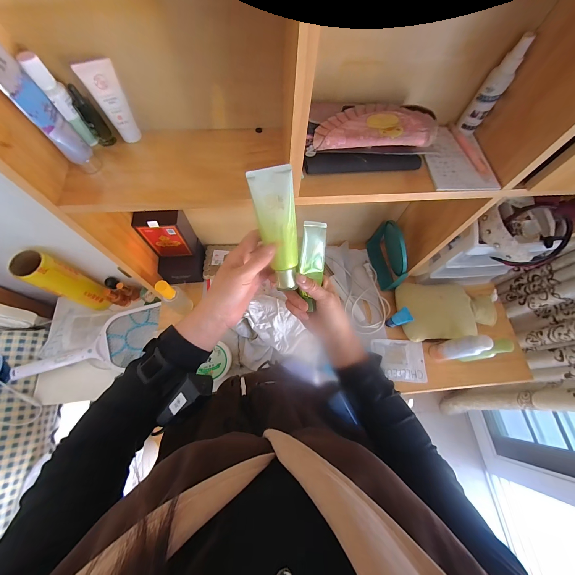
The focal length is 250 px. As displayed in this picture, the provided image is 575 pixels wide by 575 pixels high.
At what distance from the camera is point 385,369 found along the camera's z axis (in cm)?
64.5

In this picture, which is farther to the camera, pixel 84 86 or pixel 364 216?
pixel 364 216

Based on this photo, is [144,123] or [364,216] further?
[364,216]

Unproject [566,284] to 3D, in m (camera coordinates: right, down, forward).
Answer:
(0.755, -0.009, 0.670)

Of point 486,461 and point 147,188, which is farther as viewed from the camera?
point 486,461

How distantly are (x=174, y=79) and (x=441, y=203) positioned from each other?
1.746 ft

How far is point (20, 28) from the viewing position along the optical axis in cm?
28.7

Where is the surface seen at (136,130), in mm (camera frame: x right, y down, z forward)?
(-237, -246, 388)

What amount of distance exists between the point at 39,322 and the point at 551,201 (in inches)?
58.64

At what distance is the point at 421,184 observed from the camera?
38.3 cm

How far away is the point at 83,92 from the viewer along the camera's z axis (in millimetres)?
328

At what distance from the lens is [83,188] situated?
0.361 meters

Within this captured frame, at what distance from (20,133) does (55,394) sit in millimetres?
904

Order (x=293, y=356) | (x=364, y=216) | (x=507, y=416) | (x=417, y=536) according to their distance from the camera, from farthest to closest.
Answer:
(x=507, y=416) > (x=364, y=216) > (x=293, y=356) > (x=417, y=536)

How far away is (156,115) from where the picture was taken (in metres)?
0.384

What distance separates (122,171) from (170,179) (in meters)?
0.072

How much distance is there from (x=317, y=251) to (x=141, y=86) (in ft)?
1.123

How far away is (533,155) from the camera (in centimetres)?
34.5

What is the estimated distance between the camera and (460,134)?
418 millimetres

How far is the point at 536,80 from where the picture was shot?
1.096 ft

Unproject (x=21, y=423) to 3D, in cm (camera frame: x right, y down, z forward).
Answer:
(-84.0, 43.0, 77.9)

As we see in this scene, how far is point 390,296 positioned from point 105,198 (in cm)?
68.1

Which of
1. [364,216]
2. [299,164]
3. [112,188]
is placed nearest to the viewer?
[299,164]
